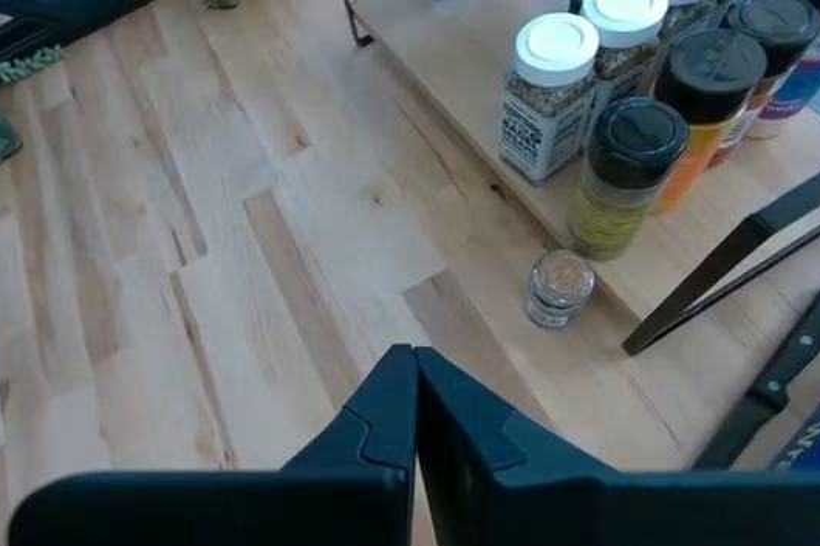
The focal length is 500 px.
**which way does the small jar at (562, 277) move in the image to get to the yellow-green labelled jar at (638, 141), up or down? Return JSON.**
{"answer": "up"}

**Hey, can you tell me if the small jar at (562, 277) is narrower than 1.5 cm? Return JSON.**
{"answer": false}

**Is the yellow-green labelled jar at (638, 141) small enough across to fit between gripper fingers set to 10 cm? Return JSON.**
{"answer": true}

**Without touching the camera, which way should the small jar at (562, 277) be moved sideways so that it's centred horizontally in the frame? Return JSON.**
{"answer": "left"}

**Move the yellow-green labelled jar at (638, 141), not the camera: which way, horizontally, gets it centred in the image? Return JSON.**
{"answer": "left"}

